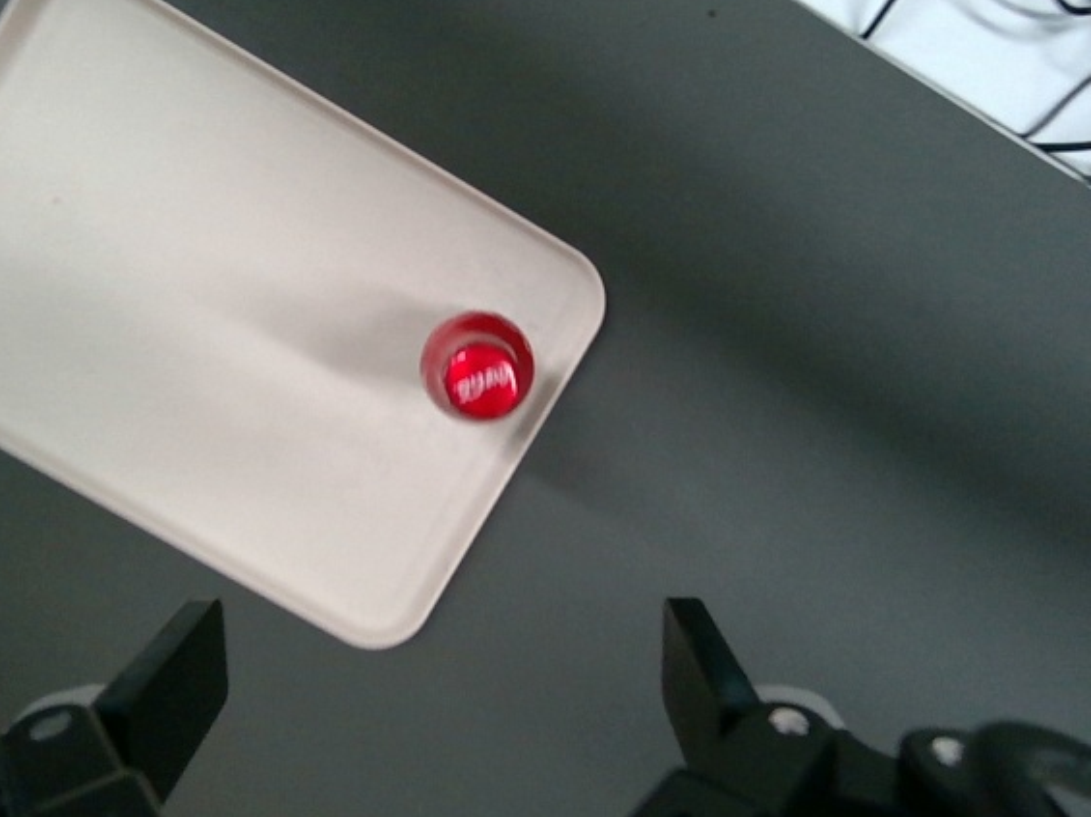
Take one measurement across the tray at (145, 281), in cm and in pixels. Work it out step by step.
Real size ≈ 27.2 cm
Edge pixels: (104, 507), (337, 108)
Size in the image = sqrt((337 - 104)^2 + (507 - 108)^2) = 462 px
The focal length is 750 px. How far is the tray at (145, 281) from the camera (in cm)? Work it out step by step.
Depth = focal length * real size / size in the image = 750 * 27.2 / 462 = 44.2 cm
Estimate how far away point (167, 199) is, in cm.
42.9
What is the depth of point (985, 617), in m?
0.47
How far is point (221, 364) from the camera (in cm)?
43.6
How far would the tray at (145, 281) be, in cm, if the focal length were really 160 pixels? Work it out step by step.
Depth = focal length * real size / size in the image = 160 * 27.2 / 462 = 9.4 cm
